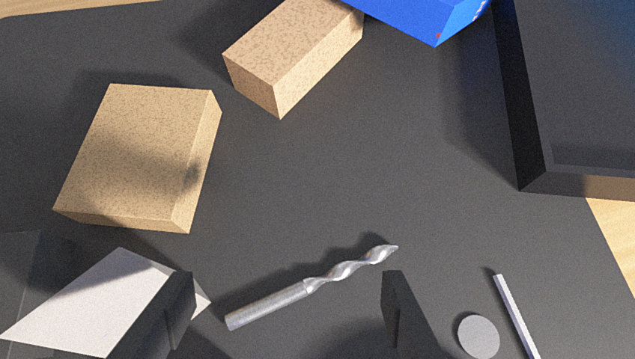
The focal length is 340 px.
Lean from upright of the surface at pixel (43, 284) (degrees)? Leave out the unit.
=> 0
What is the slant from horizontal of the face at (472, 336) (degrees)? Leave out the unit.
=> 0
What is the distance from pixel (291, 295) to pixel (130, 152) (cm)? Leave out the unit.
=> 12.6
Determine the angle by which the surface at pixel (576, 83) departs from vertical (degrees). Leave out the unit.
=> 90
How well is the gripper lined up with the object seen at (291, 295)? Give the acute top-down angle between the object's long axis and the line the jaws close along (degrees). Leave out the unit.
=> 23
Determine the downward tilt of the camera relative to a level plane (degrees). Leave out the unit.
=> 65
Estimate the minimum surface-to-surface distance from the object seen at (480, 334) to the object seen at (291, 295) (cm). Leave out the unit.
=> 4.9
